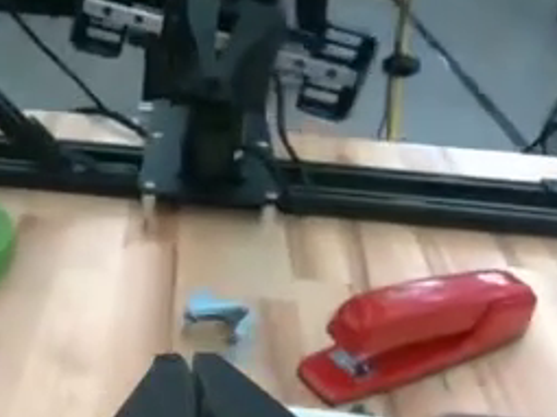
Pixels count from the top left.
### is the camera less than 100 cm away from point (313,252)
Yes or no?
Yes

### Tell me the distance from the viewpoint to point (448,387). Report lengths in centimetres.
49.2 cm

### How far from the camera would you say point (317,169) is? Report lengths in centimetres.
71.1 cm

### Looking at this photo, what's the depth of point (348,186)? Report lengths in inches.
27.7 in

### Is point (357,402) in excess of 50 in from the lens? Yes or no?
No

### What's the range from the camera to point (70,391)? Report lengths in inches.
16.5 in

